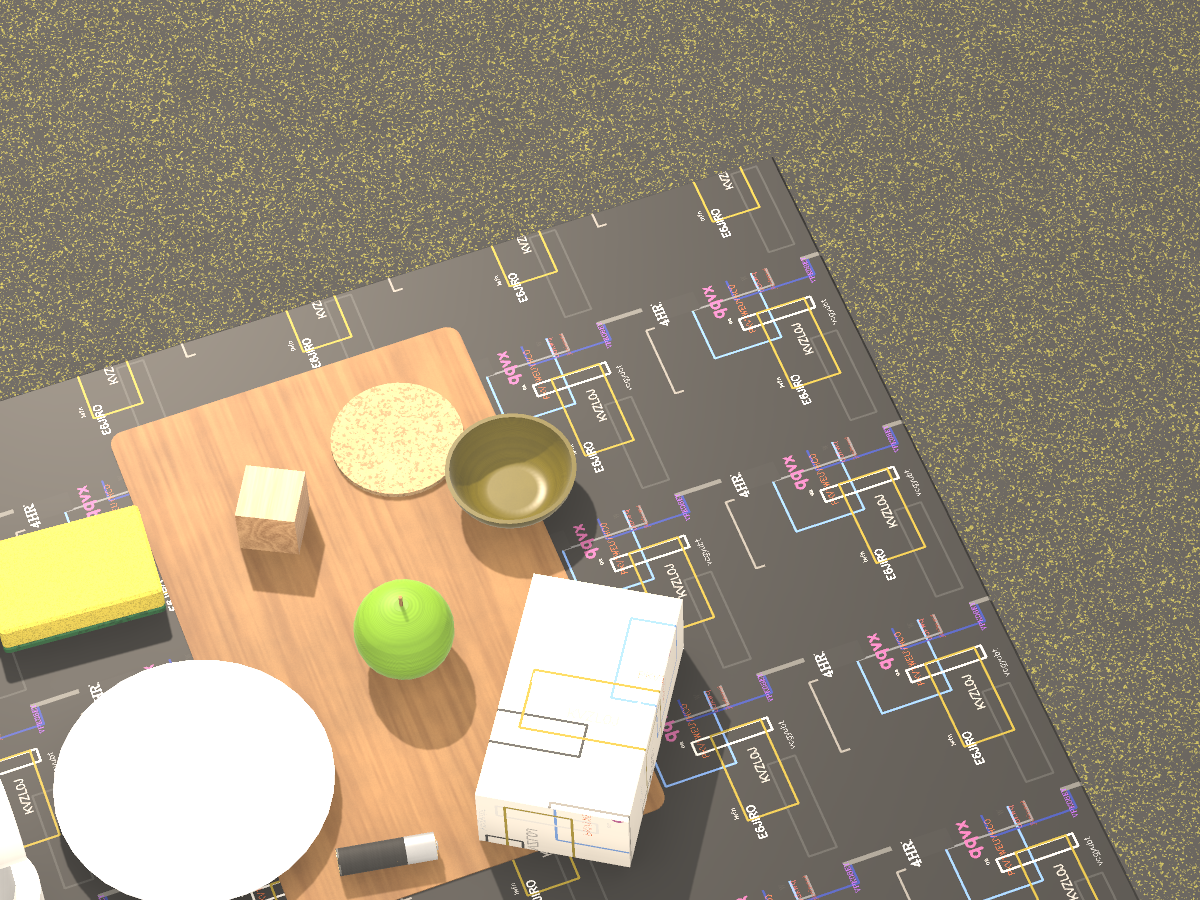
Quick check: width of the box at 580,720 (metres)? Use a full sentence. -> The box at 580,720 measures 0.11 meters across.
Roughly how long would you say the box at 580,720 is (metres)? Use a full sentence. -> Along its longest axis, the box at 580,720 measures 0.18 meters.
Can I get the width of the bowl at 510,470 (metres)? Use a full sentence. -> Width-wise, the bowl at 510,470 comes in at 0.09 meters.
